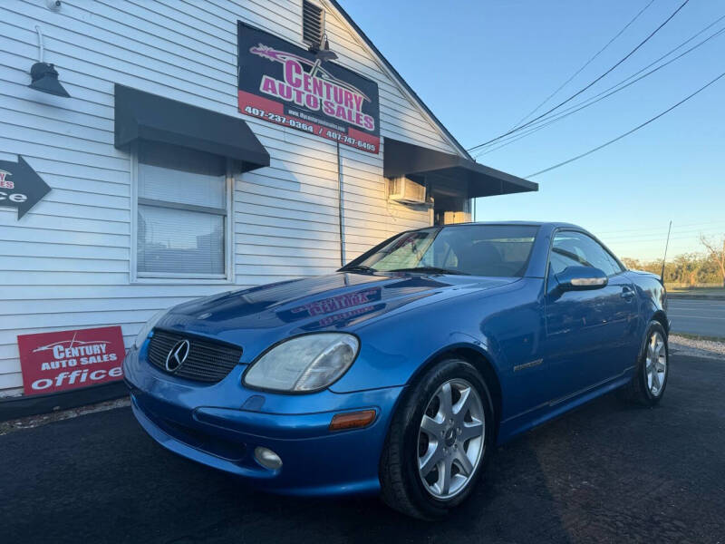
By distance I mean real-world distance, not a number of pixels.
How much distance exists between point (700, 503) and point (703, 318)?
15.3 metres

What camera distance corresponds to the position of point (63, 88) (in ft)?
15.3

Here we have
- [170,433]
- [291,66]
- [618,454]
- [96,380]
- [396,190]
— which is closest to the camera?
[170,433]

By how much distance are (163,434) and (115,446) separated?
3.56 ft

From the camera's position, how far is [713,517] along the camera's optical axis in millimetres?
2217

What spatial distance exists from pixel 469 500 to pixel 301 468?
960 millimetres

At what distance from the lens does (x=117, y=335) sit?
491 centimetres

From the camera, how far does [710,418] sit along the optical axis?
3723mm

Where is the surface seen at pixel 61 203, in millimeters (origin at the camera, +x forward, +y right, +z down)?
(4684, -2869, -652)

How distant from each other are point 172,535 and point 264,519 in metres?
0.37

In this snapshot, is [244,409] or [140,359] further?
[140,359]

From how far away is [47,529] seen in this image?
2066 millimetres

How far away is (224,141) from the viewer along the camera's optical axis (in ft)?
17.6

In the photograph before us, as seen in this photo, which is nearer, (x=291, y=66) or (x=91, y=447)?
(x=91, y=447)

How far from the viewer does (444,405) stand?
2.17 metres

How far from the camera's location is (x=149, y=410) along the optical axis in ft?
7.50

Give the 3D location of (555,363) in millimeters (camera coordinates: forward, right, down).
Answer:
(2768, 1084, 512)

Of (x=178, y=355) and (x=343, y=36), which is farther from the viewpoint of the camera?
(x=343, y=36)

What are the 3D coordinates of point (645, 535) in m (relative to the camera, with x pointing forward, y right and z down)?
(2.06, 1.18, 1.10)

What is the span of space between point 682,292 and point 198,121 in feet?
126

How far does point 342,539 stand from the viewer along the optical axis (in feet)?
6.52

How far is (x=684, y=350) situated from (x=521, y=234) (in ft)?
17.8

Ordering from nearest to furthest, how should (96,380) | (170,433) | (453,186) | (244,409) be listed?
1. (244,409)
2. (170,433)
3. (96,380)
4. (453,186)
